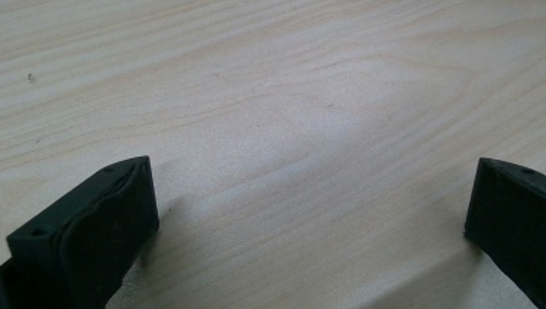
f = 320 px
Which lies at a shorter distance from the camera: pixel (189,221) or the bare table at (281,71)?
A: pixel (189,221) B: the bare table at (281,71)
A
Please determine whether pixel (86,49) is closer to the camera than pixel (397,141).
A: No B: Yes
A
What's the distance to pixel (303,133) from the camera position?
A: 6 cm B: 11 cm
B
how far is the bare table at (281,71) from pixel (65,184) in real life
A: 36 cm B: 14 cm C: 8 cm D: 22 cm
C
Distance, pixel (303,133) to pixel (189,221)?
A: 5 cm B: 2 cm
A
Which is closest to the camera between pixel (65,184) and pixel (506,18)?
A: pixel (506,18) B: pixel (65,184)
B
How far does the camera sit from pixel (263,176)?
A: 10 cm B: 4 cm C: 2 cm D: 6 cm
A
